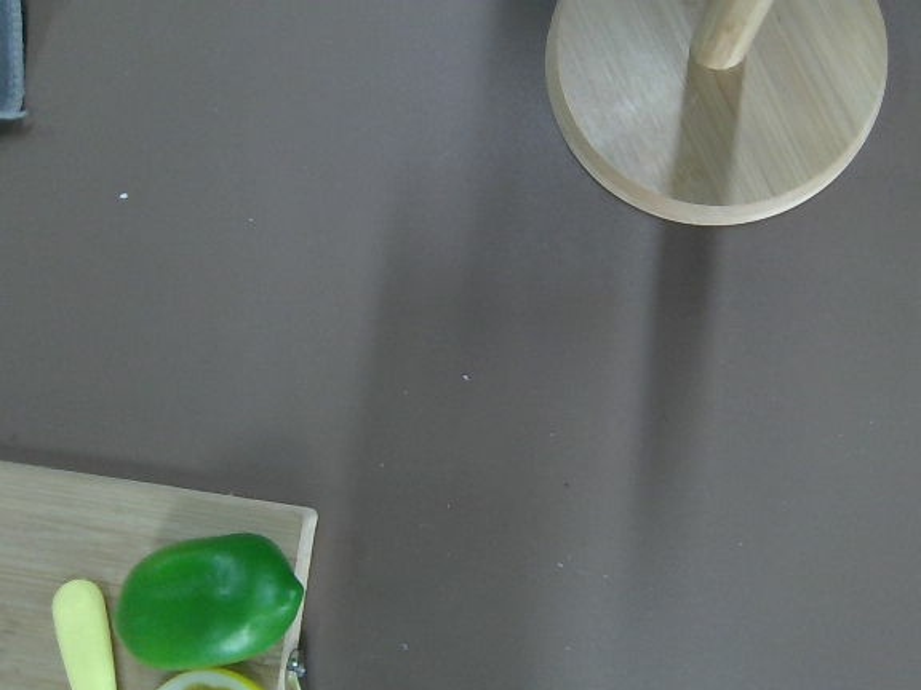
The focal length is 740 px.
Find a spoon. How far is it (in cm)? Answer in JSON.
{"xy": [80, 610], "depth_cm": 30.5}
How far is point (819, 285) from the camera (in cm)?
32.7
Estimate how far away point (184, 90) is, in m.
0.349
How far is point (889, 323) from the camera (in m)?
0.324
